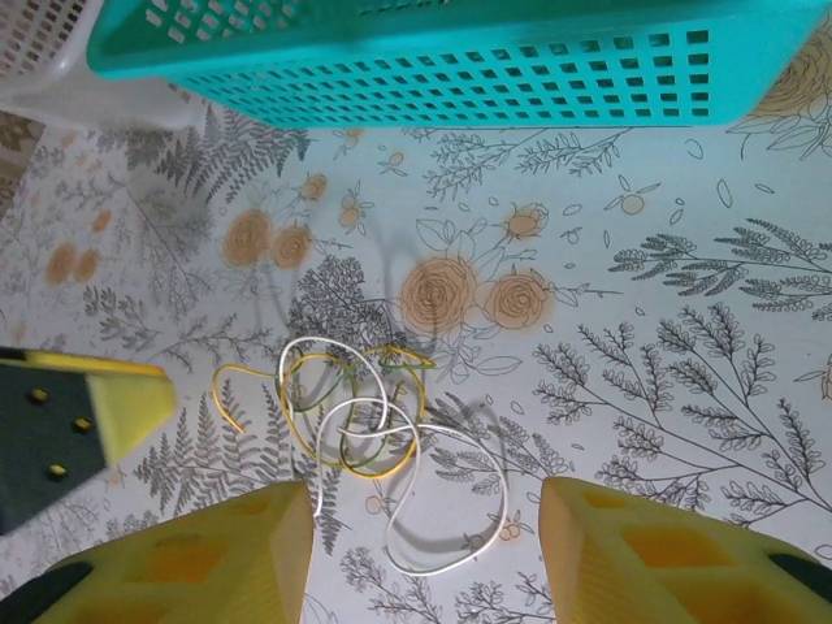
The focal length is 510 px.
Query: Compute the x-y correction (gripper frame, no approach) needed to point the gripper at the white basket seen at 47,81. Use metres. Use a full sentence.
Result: It's 0.211 metres to the left and 0.070 metres up in the gripper's frame.
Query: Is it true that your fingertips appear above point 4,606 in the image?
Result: Yes.
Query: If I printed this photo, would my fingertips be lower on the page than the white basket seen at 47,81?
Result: Yes.
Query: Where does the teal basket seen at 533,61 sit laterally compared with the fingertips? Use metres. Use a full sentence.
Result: Compared with the fingertips, the teal basket seen at 533,61 sits off to the side by 0.041 metres to the right.
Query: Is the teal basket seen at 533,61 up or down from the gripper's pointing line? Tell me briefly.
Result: Move up.
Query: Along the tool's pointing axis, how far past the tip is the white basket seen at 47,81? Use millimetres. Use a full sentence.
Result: Depth-wise, along the approach, the white basket seen at 47,81 lies in front of the fingers by 246 millimetres.
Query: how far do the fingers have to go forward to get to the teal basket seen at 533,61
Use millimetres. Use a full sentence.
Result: For the fingertips to be even with the teal basket seen at 533,61, the arm must advance 134 millimetres.
